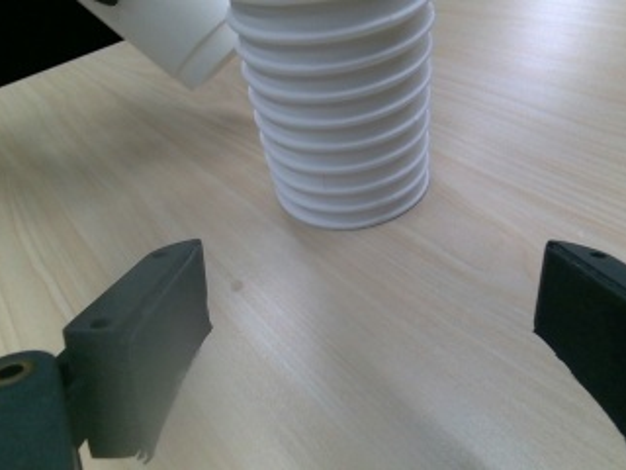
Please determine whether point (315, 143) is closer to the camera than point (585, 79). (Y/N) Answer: Y
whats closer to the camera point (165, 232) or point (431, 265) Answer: Point (431, 265)
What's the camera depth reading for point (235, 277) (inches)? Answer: 8 inches
